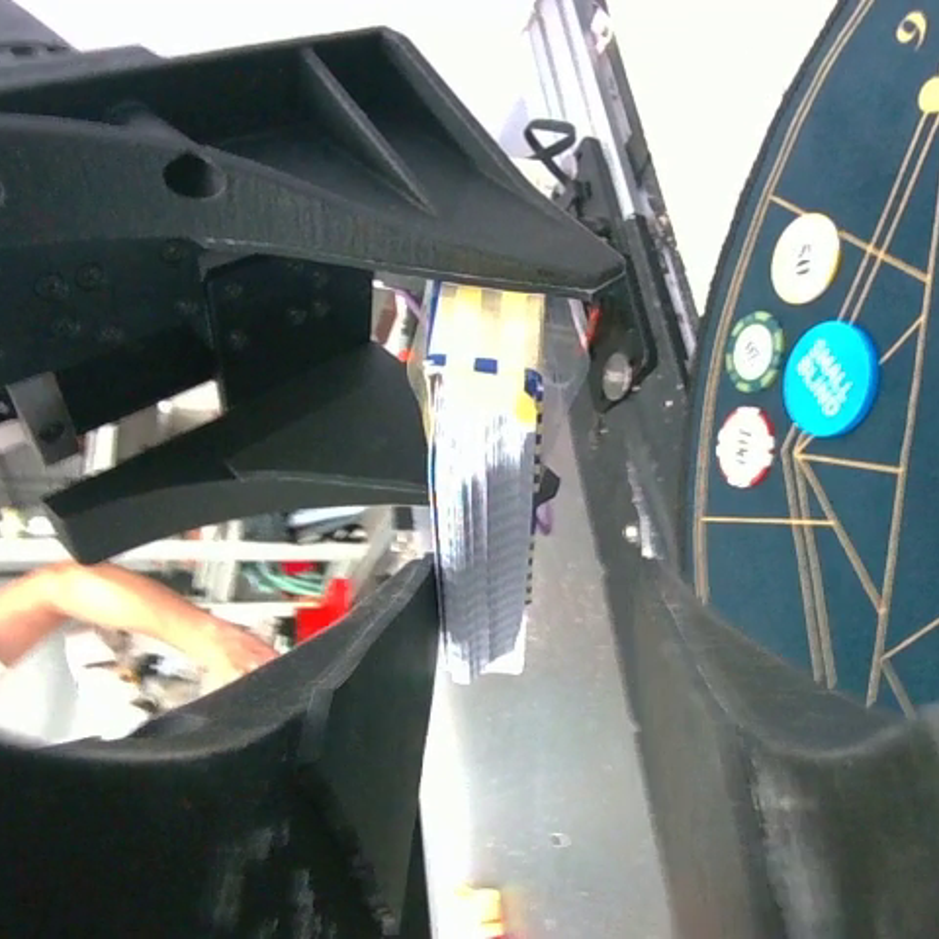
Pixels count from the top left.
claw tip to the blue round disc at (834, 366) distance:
22.7 centimetres.
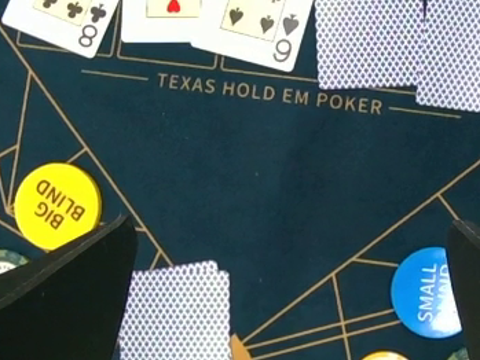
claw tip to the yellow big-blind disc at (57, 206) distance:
21.5 centimetres.
